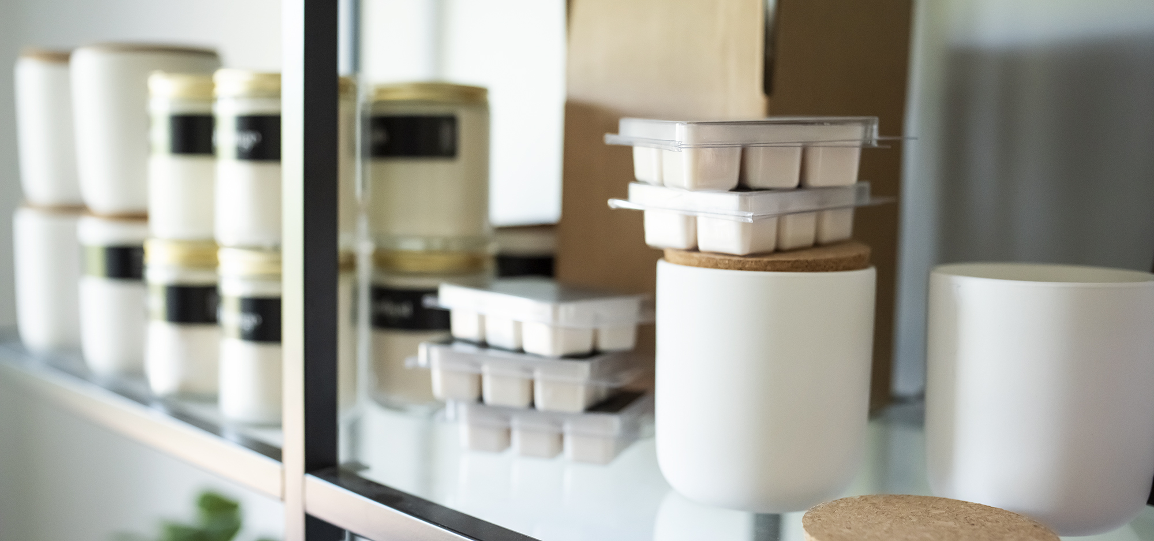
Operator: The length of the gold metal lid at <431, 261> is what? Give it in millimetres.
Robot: Roughly 66 mm
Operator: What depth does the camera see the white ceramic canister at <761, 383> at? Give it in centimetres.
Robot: Roughly 51.8 cm
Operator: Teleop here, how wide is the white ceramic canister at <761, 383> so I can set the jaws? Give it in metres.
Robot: Roughly 0.086 m
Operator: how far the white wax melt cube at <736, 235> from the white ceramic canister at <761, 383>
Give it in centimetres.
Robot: Roughly 6.0 cm
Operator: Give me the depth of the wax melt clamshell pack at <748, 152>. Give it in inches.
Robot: Roughly 20.9 in
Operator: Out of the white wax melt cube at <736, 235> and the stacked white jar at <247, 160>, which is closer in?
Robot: The white wax melt cube
